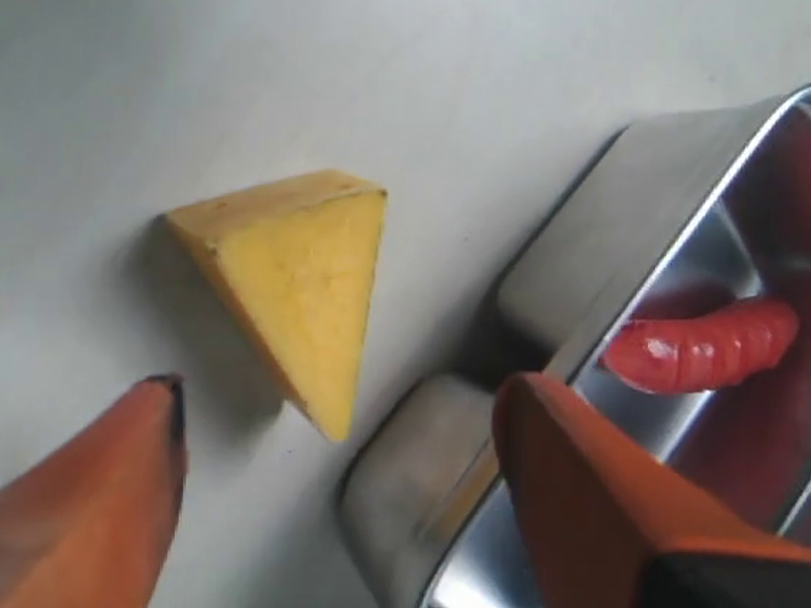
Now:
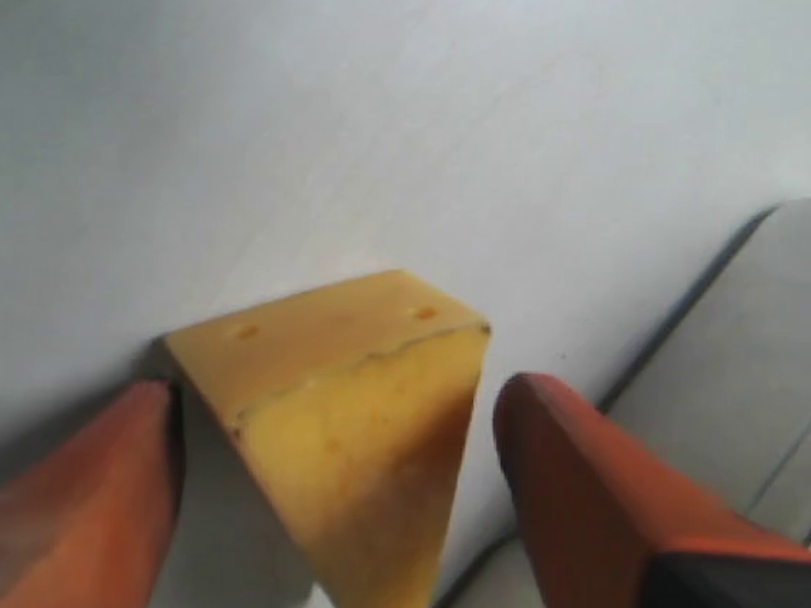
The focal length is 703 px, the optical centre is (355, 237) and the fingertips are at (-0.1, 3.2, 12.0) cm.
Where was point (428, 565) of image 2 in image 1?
[354, 362]
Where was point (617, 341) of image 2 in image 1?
[508, 228]
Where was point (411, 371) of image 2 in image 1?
[330, 218]
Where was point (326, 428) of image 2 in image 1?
[274, 253]
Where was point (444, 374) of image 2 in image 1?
[354, 222]
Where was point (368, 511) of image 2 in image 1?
[308, 315]
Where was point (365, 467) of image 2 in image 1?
[303, 282]
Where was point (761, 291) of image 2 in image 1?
[619, 184]
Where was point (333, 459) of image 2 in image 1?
[281, 275]
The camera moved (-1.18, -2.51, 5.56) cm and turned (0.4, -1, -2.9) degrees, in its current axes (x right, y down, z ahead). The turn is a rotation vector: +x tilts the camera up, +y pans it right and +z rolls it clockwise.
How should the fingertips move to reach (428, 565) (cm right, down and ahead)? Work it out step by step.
Same point in image 1: (354, 362)
Lens distortion: small
With the camera's turn undone = (354, 362) rotated by (-0.4, 1, 2.9) degrees = (360, 367)
Disparity in y = 367 - 565 = -198 px
Pixels from centre = 367 - 237 = 130 px
Depth = (focal length * move down - pixels from centre * move ahead) / disparity = (703 * (-2.51) - 130 * 5.56) / (-198) = (-1764.53 - 722.8) / (-198) = -2487.33 / (-198) = 12.6 cm
Right of the camera = (x - centre x) * depth / focal length = (428 - 355) * 12.6 / 703 = 1.3 cm
Down from the camera = (y - centre y) * depth / focal length = (565 - 237) * 12.6 / 703 = 5.9 cm
From the fingertips = (right, down, depth) - fingertips = (1.3, 5.9, 12.6) - (-0.1, 3.2, 12.0) = (1.4, 2.7, 0.6) cm
Between the fingers? no
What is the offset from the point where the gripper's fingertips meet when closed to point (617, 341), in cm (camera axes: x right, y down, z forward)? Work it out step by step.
Same point in image 1: (508, 228)
Lens distortion: small
With the camera's turn undone = (508, 228) rotated by (-0.4, 1, 2.9) degrees = (521, 241)
Disparity in y = 241 - 341 = -100 px
Pixels from centre = 241 - 237 = 4 px
Depth = (focal length * move down - pixels from centre * move ahead) / disparity = (703 * (-2.51) - 4 * 5.56) / (-100) = (-1764.53 - 22.24) / (-100) = -1786.77 / (-100) = 17.9 cm
Right of the camera = (x - centre x) * depth / focal length = (617 - 355) * 17.9 / 703 = 6.7 cm
Down from the camera = (y - centre y) * depth / focal length = (341 - 237) * 17.9 / 703 = 2.6 cm
From the fingertips = (right, down, depth) - fingertips = (6.7, 2.6, 17.9) - (-0.1, 3.2, 12.0) = (6.8, -0.6, 5.9) cm
Between the fingers? no
